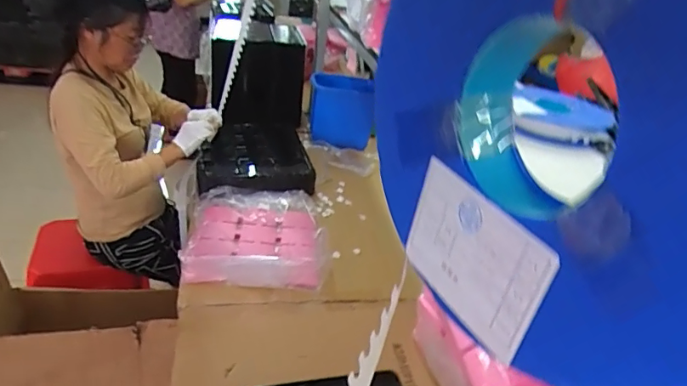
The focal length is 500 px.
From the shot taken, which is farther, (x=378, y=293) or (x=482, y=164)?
(x=378, y=293)

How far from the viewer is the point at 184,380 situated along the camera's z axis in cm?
89.7

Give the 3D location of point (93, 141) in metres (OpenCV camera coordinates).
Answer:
(-0.601, -0.124, 1.214)

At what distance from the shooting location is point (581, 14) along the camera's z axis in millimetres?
167

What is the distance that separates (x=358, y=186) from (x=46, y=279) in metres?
0.945

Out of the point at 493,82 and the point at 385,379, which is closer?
the point at 493,82

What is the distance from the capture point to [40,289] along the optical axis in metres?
1.393

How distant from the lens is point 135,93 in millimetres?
1415

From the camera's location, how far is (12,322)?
4.140 ft

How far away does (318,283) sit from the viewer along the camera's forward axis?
44.84 inches

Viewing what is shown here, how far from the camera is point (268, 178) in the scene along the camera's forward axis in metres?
1.434

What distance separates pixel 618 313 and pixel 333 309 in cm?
93.8

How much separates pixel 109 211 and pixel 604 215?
1475 mm

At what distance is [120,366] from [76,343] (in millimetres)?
115

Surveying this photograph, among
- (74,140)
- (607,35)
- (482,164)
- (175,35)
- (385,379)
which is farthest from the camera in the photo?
(175,35)

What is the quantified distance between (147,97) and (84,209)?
0.362 meters

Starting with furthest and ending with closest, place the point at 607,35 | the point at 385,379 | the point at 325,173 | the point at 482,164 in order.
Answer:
1. the point at 325,173
2. the point at 385,379
3. the point at 482,164
4. the point at 607,35

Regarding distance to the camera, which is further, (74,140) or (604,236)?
(74,140)

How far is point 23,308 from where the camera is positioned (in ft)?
4.287

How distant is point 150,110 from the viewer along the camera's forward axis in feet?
4.886

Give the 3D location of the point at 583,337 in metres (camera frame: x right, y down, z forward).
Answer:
(0.088, 0.053, 0.185)

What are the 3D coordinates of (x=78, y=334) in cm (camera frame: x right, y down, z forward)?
(-55.2, 29.5, 105.1)

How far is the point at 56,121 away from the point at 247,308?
717 mm
